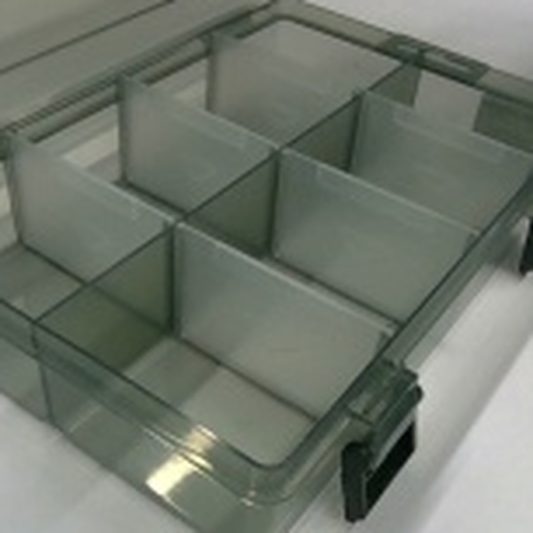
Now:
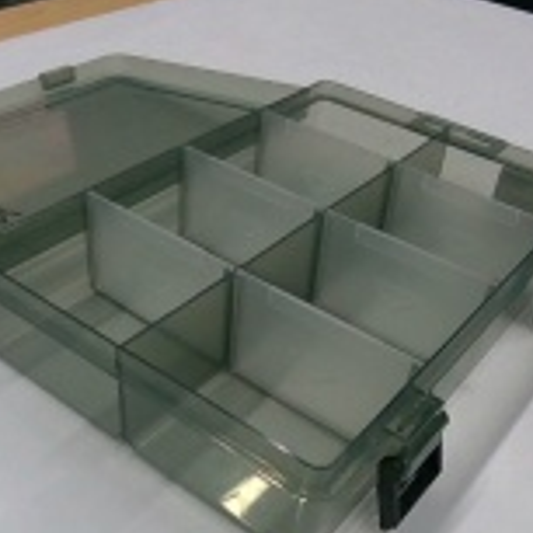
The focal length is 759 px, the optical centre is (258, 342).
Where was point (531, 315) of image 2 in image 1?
[516, 261]
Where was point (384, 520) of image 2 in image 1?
[350, 512]
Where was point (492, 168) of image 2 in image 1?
[473, 96]
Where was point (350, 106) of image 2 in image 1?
[313, 26]
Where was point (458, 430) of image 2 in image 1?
[436, 397]
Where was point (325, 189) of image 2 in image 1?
[284, 123]
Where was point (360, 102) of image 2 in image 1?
[325, 22]
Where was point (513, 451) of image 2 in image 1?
[496, 419]
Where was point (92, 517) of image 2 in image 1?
[16, 515]
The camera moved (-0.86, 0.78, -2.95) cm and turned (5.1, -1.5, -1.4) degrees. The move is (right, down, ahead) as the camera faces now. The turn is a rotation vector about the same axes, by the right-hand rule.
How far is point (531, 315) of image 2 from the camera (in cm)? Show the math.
Match in image 1: (516, 261)
Lens distortion: small
Without the rotation = (516, 261) rotated by (-5.1, 1.5, 1.4) degrees = (538, 335)
Parallax in y = 335 - 315 = 20 px
Pixels from centre = 335 - 342 = -7 px
Depth = (focal length * move down - pixels from centre * move ahead) / parallax = (759 * 0.78 - (-7) * (-2.95)) / 20 = (592.02 - 20.65) / 20 = 571.37 / 20 = 28.6 cm
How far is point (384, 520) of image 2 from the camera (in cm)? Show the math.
Match in image 1: (350, 512)
Lens distortion: small
Without the rotation = (350, 512) rotated by (-5.1, 1.5, 1.4) degrees = (368, 588)
Parallax in y = 588 - 520 = 68 px
Pixels from centre = 588 - 342 = 246 px
Depth = (focal length * move down - pixels from centre * move ahead) / parallax = (759 * 0.78 - 246 * (-2.95)) / 68 = (592.02 - (-725.7)) / 68 = 1317.72 / 68 = 19.4 cm
